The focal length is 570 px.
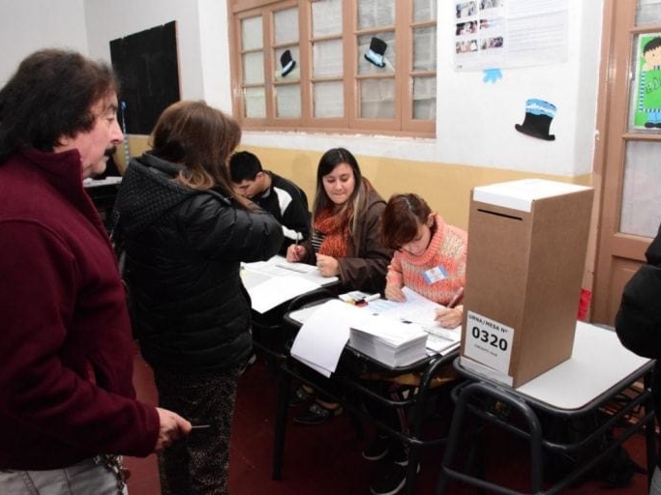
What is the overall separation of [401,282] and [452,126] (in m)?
0.94

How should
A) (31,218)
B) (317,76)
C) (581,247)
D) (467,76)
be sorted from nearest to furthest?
(31,218) → (581,247) → (467,76) → (317,76)

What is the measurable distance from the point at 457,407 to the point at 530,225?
1.74 feet

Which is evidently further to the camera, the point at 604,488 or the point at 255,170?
the point at 255,170

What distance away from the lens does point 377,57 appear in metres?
3.22

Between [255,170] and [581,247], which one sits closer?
[581,247]

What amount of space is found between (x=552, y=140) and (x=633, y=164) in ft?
1.09

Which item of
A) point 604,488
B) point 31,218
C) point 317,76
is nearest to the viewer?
point 31,218

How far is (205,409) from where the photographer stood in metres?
1.68

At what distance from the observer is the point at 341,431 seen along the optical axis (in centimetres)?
257

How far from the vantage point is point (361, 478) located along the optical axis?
2.24m

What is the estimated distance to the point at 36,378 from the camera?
0.90 m

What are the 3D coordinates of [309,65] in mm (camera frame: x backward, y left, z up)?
(-3707, 137, 1177)

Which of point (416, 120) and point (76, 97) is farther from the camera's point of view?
point (416, 120)

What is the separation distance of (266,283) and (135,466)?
0.93 meters

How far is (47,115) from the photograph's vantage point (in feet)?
3.24

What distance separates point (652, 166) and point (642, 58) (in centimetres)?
42

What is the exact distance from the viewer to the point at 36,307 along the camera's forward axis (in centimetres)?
89

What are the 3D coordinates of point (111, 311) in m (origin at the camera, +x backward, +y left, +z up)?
(-1.05, 0.40, -0.12)

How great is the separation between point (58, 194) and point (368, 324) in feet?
3.10

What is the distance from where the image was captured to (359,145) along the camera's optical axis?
10.7 ft

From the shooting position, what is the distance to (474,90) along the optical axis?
2.58m

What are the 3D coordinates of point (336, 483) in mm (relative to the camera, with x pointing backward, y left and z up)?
(-2217, -22, -913)
